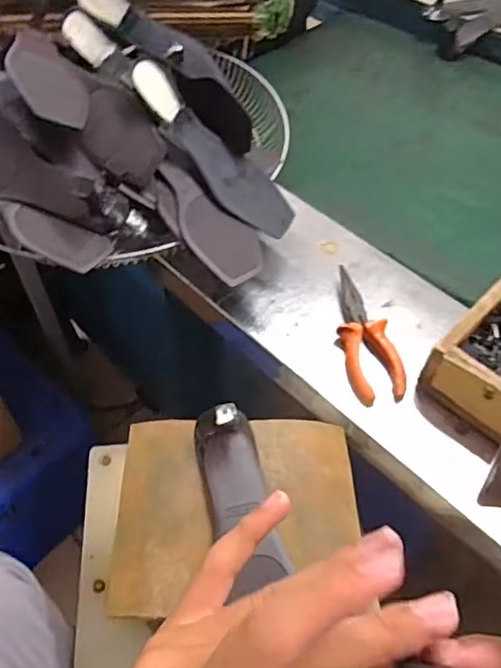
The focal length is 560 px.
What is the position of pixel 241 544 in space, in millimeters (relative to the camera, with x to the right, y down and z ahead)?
(-4, 86, 234)

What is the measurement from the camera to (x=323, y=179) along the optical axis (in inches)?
31.23

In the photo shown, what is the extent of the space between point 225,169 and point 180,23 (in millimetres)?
277

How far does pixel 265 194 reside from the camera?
0.610m

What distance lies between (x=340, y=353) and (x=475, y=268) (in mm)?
232

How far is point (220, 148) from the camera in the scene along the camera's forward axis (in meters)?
0.614

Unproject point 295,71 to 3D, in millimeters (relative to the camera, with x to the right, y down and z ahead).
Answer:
(80, -466, 984)

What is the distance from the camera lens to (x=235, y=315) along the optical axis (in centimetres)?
60.8

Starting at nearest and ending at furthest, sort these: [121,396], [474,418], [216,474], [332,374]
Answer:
[216,474] < [474,418] < [332,374] < [121,396]

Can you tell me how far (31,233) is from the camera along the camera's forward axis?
53.5cm

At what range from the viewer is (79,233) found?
0.534m

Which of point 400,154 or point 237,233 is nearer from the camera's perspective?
point 237,233

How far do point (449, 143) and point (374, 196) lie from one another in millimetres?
177

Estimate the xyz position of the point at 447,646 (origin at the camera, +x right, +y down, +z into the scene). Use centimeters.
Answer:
(6.6, 10.4, 19.6)

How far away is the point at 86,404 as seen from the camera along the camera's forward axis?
125.0 cm

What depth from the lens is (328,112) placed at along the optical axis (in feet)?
2.913

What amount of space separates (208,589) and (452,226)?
2.074ft

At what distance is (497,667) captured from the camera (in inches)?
7.59

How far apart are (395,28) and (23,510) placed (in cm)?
117.5

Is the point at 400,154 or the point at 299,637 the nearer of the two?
the point at 299,637

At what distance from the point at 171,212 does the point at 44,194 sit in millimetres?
127

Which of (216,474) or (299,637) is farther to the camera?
(216,474)

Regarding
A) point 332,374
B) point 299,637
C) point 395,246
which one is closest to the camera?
point 299,637
